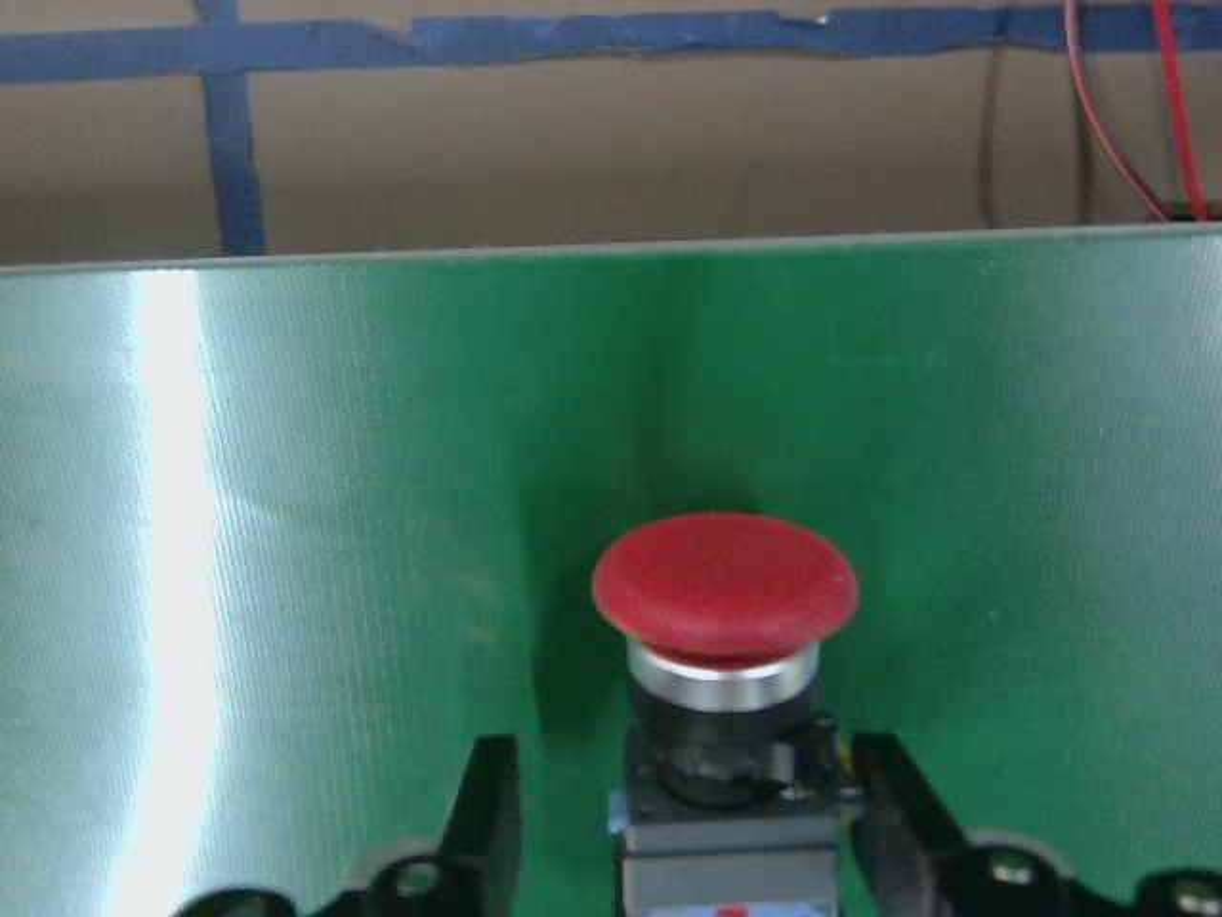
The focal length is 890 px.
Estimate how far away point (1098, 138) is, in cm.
19.8
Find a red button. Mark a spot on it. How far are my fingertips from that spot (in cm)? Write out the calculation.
Where the fingertips would meet: at (680, 778), depth ≈ 16.0 cm
Red button: at (718, 591), depth ≈ 12.5 cm
Ahead = object depth - fingertip depth = 12.5 - 16.0 = -3.5 cm
Right of the fingertips ≈ 0.3 cm
Down from the fingertips ≈ -3.9 cm
Distance = √(ahead² + right² + down²) = √((-3.5)² + 0.3² + (-3.9)²) = 5.2 cm
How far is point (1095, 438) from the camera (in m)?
0.145
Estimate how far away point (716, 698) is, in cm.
12.3
